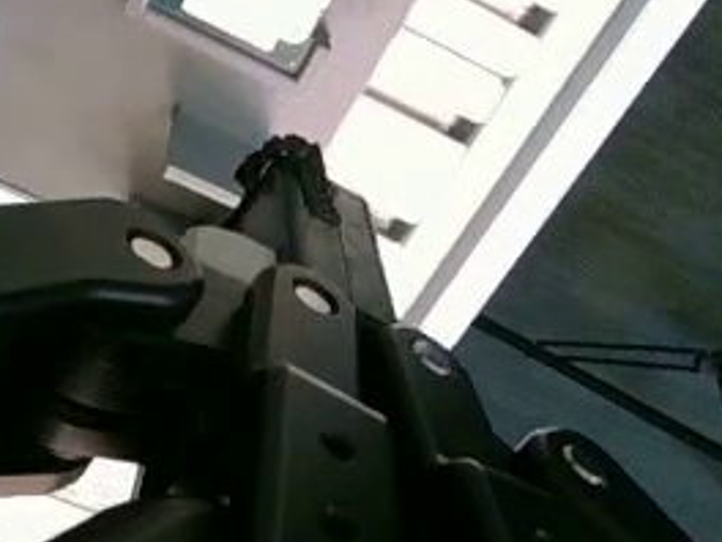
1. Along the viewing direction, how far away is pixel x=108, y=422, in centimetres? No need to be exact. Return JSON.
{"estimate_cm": 11}
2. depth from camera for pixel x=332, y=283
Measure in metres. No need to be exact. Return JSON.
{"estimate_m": 0.13}
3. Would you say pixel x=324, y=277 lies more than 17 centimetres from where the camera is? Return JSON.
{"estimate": false}
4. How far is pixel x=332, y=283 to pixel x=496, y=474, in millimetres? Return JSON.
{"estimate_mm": 35}
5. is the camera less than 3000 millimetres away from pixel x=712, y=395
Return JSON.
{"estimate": true}
